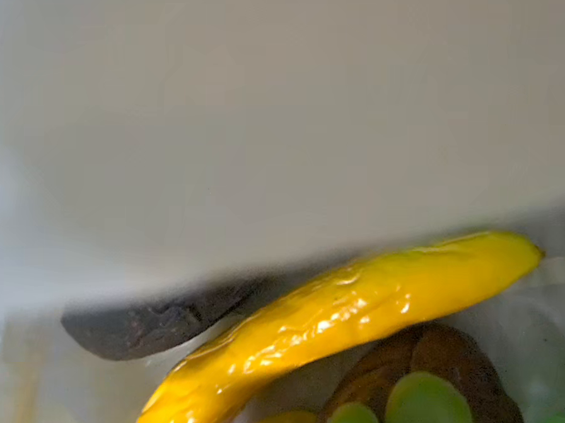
- camera range to point (x=528, y=412): 13 centimeters.
- the banana at (x=304, y=331) depth value: 13 centimeters.
- point (x=215, y=317) depth: 15 centimeters.
